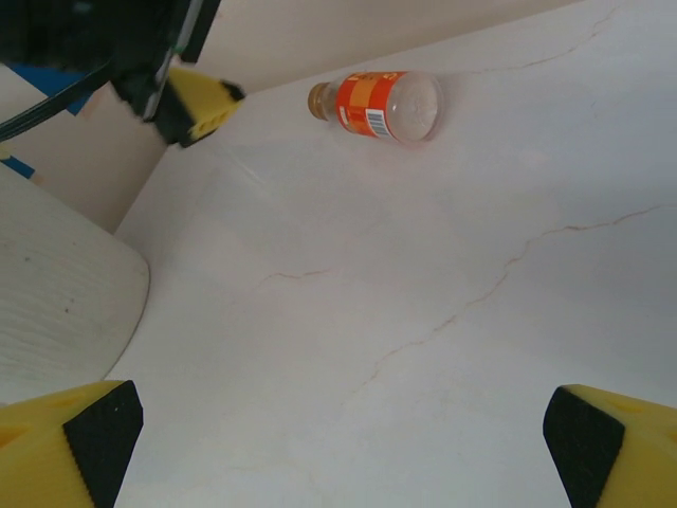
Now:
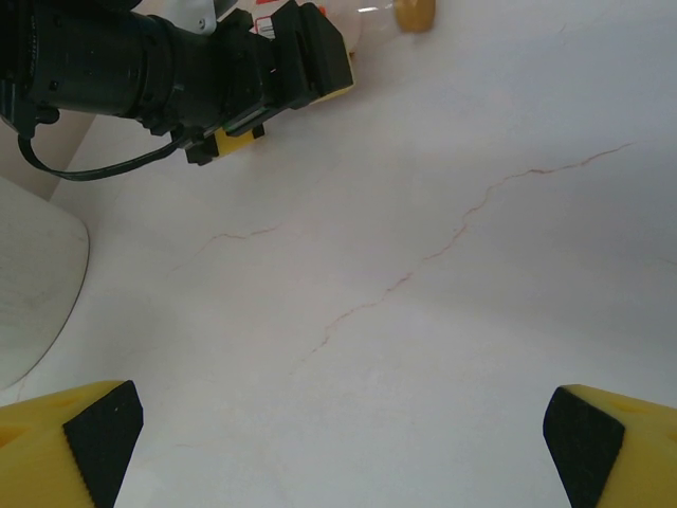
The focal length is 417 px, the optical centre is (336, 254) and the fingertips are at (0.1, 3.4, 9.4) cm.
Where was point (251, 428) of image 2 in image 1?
[302, 453]
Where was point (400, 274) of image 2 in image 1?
[445, 316]
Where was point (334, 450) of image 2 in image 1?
[382, 475]
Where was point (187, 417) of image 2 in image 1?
[243, 441]
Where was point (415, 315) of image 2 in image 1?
[460, 354]
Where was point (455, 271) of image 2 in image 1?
[497, 314]
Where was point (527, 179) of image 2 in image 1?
[563, 235]
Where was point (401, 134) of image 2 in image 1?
[444, 192]
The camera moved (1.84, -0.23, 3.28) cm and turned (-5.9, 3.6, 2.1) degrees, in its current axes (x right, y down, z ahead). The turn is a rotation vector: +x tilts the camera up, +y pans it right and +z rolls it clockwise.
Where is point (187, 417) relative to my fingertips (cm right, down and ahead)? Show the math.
Match in image 1: (243, 441)
Lens distortion: small
Corrected for the turn = (243, 441) rotated by (5.9, -3.6, -2.1) degrees = (225, 398)
Disparity in x = 225 - 187 = 38 px
Pixels from centre = 225 - 336 = -111 px
Depth = (focal length * move right - pixels from centre * move ahead) / disparity = (417 * 1.84 - (-111) * 3.28) / 38 = (767.28 - (-364.08)) / 38 = 1131.36 / 38 = 29.8 cm
Right of the camera = (x - centre x) * depth / focal length = (187 - 336) * 29.8 / 417 = -10.6 cm
Down from the camera = (y - centre y) * depth / focal length = (417 - 254) * 29.8 / 417 = 11.6 cm
Offset = (right, down, depth) - fingertips = (-10.6, 11.6, 29.8) - (0.1, 3.4, 9.4) = (-10.7, 8.2, 20.4) cm
Between the fingers? no
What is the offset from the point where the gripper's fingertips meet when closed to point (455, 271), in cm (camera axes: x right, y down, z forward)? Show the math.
Match in image 1: (497, 314)
Lens distortion: small, but there's too little parallax to triangulate reliably
Depth ≈ 23.6 cm
Right of the camera = (x - centre x) * depth / focal length = (455 - 336) * 23.6 / 417 = 6.7 cm
Down from the camera = (y - centre y) * depth / focal length = (271 - 254) * 23.6 / 417 = 1.0 cm
Offset = (right, down, depth) - fingertips = (6.7, 1.0, 23.6) - (0.1, 3.4, 9.4) = (6.6, -2.4, 14.2) cm
Between the fingers? no
